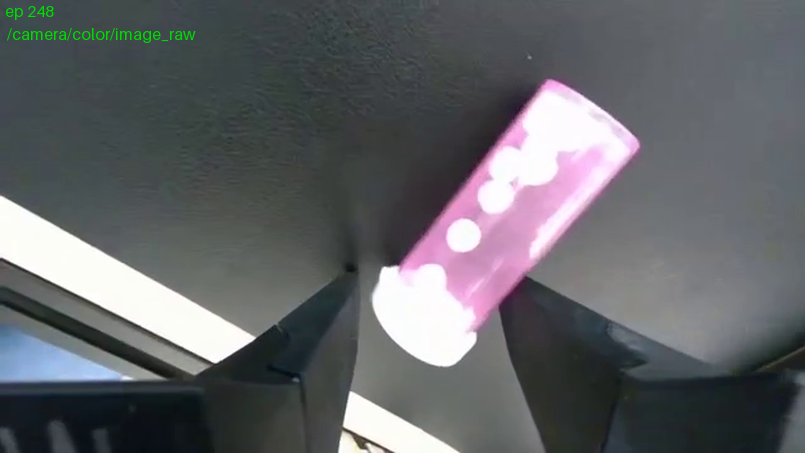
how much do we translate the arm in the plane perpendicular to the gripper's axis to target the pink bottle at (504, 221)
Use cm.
0.9 right and 2.9 up
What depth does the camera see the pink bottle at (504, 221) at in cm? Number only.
7.8
